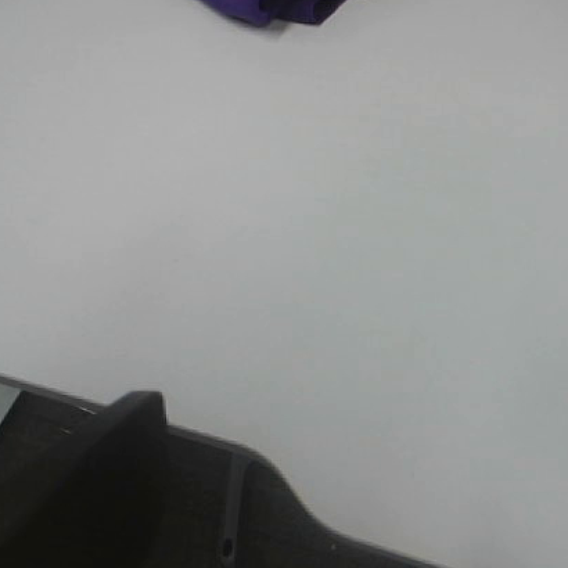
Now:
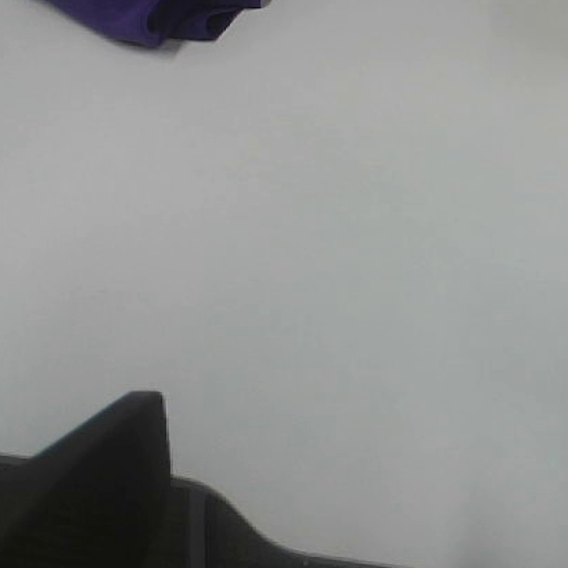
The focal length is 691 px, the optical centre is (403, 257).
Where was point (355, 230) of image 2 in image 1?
[431, 225]
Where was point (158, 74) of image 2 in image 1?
[262, 51]
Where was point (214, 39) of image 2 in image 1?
[319, 24]
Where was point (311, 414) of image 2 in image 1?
[365, 399]
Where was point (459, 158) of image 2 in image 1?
[545, 166]
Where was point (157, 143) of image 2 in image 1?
[252, 118]
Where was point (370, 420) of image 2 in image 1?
[423, 413]
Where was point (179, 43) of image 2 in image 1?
[285, 24]
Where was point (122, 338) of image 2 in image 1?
[197, 299]
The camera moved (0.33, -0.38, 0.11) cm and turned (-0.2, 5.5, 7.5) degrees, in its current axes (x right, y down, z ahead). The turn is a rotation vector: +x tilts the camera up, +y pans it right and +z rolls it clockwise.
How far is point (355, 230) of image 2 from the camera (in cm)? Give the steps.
Match in image 1: (431, 225)
Lens distortion: small
Corrected for the turn = (431, 225) rotated by (0.2, -5.5, -7.5) degrees = (360, 224)
Shift in y = 224 − 230 = -6 px, too small to triangulate
Depth by eye ≈ 41.5 cm
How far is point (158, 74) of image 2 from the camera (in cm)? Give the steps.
Match in image 1: (262, 51)
Lens distortion: small
Corrected for the turn = (262, 51) rotated by (0.2, -5.5, -7.5) degrees = (164, 68)
Shift in x = 164 − 158 = 6 px, too small to triangulate
Depth by eye ≈ 48.8 cm
